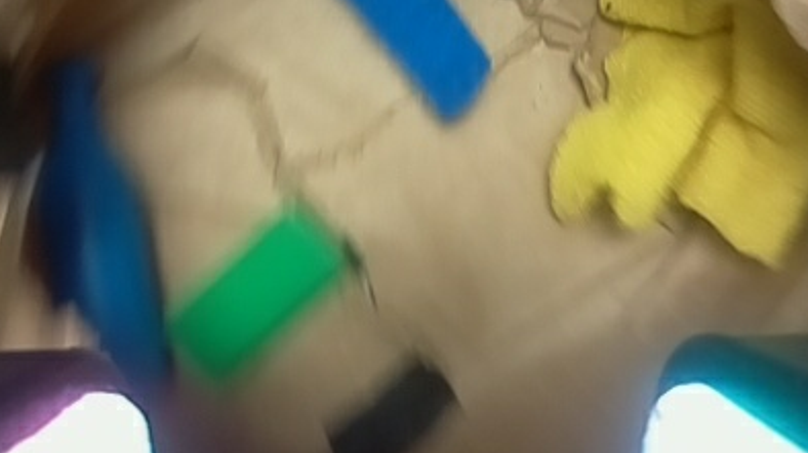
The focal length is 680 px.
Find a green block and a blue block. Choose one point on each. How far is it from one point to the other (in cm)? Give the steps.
Green block: at (261, 294), depth ≈ 22.3 cm
Blue block: at (407, 13), depth ≈ 22.5 cm
Gap in the image plane ≈ 10.5 cm
Depth gap = 22.5 - 22.3 = 0.2 cm
Distance = √(gap in the image plane² + depth gap²) = √(10.5² + 0.2²) = 10.5 cm
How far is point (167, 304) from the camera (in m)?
0.23
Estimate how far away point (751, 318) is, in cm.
20.7
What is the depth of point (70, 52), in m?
0.21
